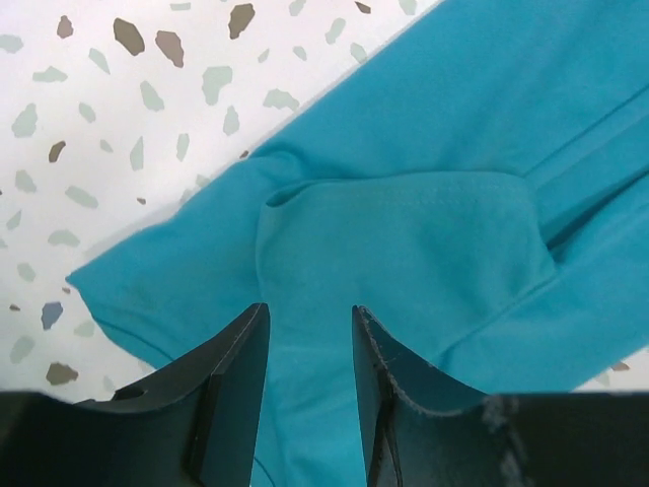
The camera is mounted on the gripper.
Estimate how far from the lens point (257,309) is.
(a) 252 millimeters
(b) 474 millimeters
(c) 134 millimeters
c
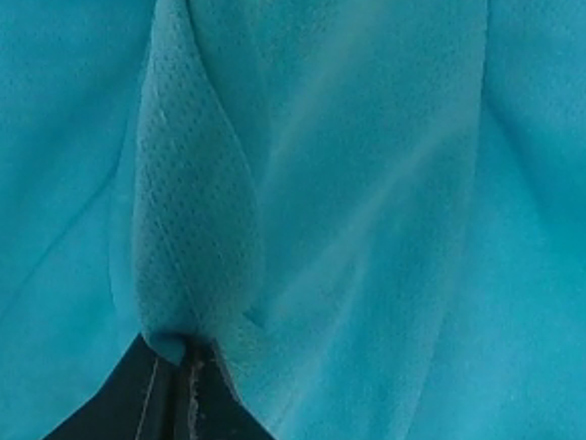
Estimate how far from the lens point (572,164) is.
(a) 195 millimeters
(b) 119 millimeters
a
